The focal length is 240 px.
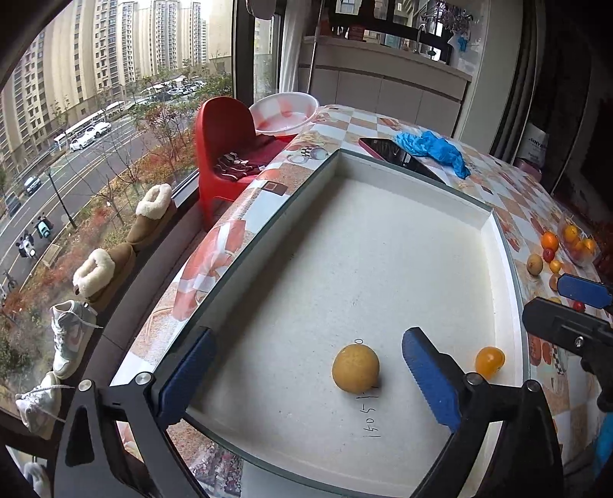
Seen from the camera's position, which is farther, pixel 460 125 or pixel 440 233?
pixel 460 125

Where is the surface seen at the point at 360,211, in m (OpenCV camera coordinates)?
(0.052, -0.052, 0.234)

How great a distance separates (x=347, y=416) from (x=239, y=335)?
3.20 inches

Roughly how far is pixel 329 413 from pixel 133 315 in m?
0.816

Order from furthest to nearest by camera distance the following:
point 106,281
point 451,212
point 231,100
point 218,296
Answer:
point 231,100
point 106,281
point 451,212
point 218,296

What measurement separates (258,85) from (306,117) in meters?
0.511

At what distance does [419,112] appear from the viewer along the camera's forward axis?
4.109ft

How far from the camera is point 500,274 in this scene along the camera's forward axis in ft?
0.566

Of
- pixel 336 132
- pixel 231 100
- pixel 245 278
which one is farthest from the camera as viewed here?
pixel 231 100

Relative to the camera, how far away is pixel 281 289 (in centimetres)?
16.4

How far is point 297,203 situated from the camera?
0.198 meters

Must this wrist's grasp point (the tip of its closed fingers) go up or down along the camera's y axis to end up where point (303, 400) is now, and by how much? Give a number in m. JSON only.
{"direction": "down", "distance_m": 0.042}

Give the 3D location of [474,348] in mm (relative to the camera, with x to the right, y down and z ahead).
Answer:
(128, 66, 141)

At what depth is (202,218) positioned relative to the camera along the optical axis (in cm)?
95.2

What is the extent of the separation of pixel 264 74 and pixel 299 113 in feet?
1.801

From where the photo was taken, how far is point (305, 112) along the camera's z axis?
3.626ft

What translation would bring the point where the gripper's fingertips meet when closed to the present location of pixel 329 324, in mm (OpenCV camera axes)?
(13, 5, 18)

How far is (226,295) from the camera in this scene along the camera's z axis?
0.134 meters

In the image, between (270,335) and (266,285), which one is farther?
(266,285)

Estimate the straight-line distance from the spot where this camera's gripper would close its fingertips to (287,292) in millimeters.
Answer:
38

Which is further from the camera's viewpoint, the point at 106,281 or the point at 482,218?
the point at 106,281

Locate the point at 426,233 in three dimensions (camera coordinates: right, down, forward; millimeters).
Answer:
(121, -30, 222)

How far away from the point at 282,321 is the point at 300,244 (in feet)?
0.233

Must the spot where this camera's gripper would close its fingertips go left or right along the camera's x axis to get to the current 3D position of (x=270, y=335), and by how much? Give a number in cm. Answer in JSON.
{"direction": "left", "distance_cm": 2.4}

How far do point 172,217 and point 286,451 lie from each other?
893mm

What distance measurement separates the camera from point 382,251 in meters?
0.197

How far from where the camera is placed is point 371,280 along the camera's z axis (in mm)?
176
